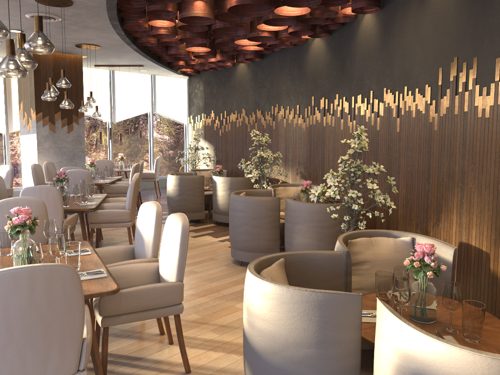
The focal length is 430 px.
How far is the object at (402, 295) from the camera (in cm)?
220.7
